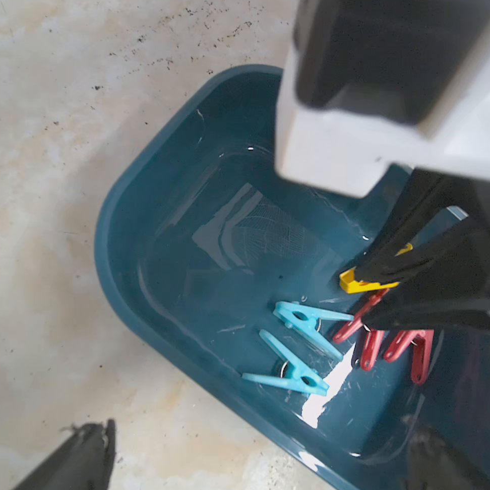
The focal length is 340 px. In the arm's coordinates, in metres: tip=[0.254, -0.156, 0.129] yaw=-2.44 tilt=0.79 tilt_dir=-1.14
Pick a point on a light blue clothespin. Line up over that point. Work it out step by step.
Light blue clothespin: pixel (300, 379)
Where the gripper would land: (213, 402)
Gap right in the image ~ 0.064 m
Gap up in the image ~ 0.003 m
Image right, in the arm's axes = (cos(yaw), sin(yaw)) = (cos(-2.44), sin(-2.44)) = (-0.764, -0.645)
Image up, in the arm's axes = (-sin(yaw), cos(yaw)) = (0.645, -0.764)
Move = gap right * image right + gap up * image up = 0.064 * (-0.764, -0.645) + 0.003 * (0.645, -0.764) = (-0.047, -0.044) m
Goal = tip + move = (0.254, -0.156) + (-0.047, -0.044) = (0.207, -0.200) m
Length of the move = sqrt((-0.047)**2 + (-0.044)**2) = 0.064 m
Lined up to begin with (within 0.02 m)? 0.064 >= 0.02, so no
